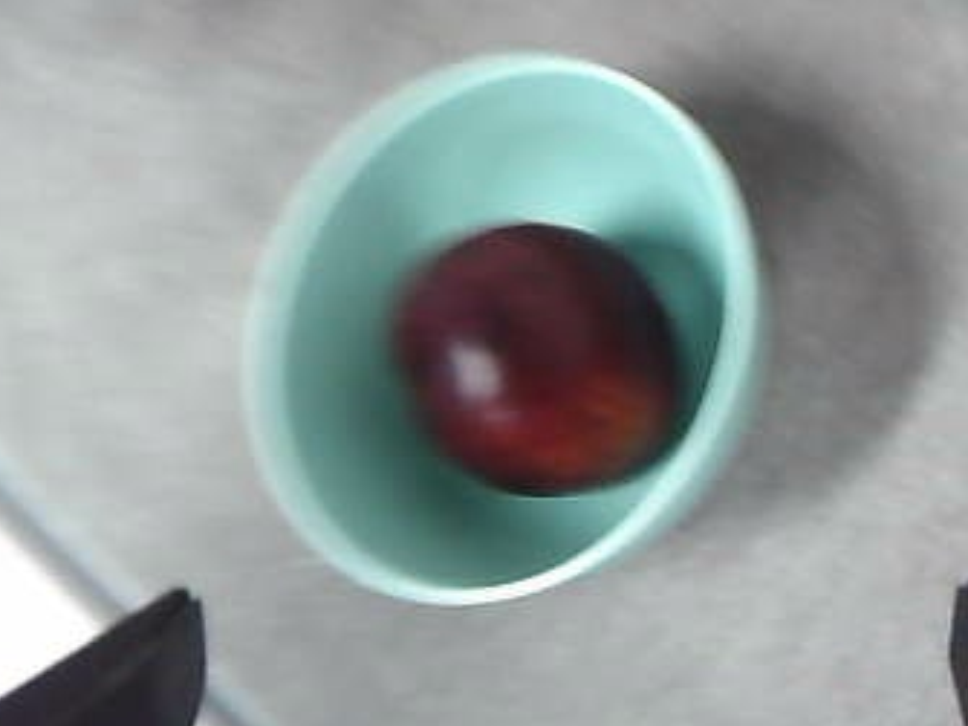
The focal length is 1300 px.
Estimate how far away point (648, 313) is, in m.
0.284
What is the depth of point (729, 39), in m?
0.331
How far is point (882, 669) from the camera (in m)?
0.275
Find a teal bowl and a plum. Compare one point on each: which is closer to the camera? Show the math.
Teal bowl: pixel (527, 137), depth ≈ 29.6 cm
Plum: pixel (533, 334), depth ≈ 26.6 cm
Compare the depths: 26.6 < 29.6
Closer to the camera: plum
